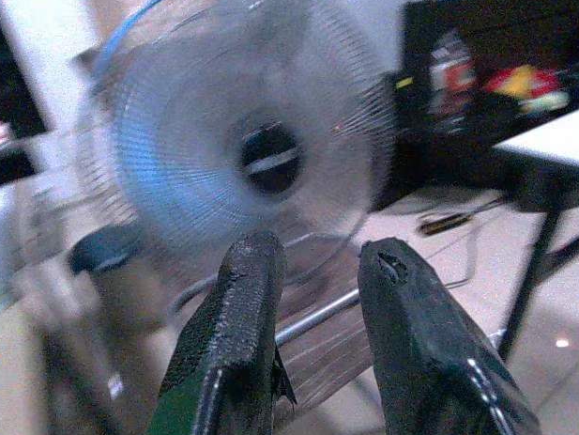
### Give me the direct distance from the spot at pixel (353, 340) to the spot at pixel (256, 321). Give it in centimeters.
60.1 cm

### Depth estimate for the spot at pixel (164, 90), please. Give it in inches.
16.6 in

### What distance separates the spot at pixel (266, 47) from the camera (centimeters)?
45.1 cm

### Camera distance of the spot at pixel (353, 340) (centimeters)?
62.1 cm

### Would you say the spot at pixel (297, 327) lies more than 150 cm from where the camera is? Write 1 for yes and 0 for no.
0

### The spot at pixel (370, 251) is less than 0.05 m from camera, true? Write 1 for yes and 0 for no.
0

